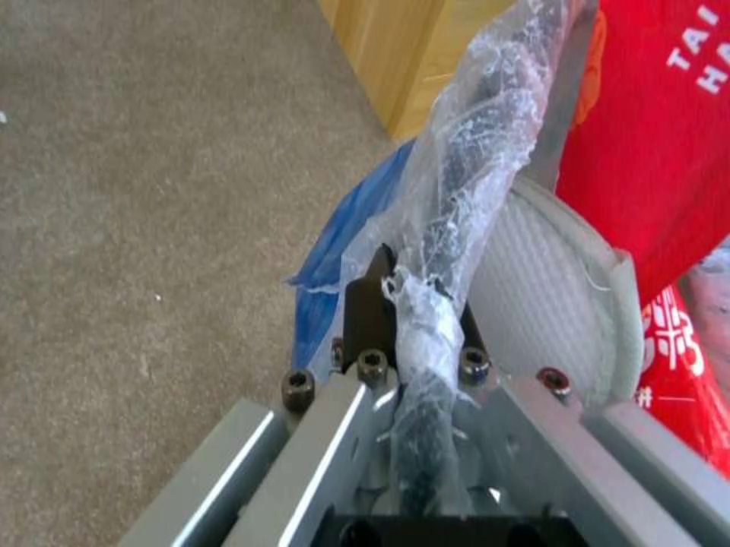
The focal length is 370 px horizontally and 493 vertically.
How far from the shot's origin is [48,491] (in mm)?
301

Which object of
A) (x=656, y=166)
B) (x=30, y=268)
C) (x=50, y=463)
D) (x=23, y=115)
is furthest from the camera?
(x=23, y=115)

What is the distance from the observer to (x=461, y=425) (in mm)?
97

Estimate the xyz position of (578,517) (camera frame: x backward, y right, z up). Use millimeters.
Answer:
(-67, 39, -33)

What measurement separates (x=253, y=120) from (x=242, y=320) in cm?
23.4

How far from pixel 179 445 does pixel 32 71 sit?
0.391 m

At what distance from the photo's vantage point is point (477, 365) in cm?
9.9

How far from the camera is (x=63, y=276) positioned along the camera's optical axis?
0.366 meters

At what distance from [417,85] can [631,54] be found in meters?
0.469

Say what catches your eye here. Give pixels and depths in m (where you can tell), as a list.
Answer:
- blue mask [343, 243]
- red bag [670, 152]: 0.098 m
- white slipper [547, 303]

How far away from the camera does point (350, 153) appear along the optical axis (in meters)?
0.558

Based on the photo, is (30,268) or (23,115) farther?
(23,115)

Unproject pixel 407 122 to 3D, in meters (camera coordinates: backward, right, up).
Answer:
(-0.583, 0.070, 0.183)

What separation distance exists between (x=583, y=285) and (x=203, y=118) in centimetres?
50.2

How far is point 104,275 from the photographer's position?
0.379 m

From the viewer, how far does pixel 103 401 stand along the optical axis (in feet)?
1.106

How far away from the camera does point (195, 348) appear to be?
0.381 m

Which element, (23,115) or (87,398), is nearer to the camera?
(87,398)
